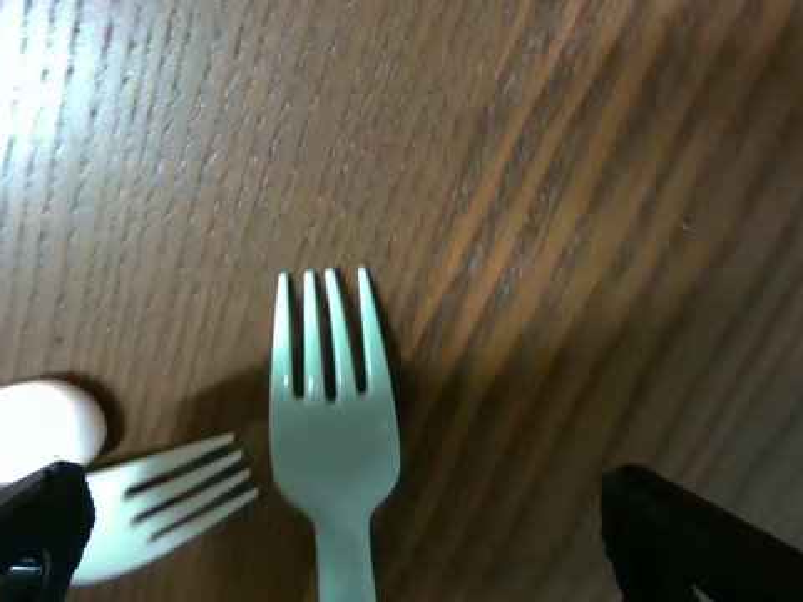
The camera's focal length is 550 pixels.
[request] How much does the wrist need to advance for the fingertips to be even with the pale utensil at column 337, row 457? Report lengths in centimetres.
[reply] To be level with the pale utensil at column 337, row 457, the gripper must still advance 1.9 centimetres.
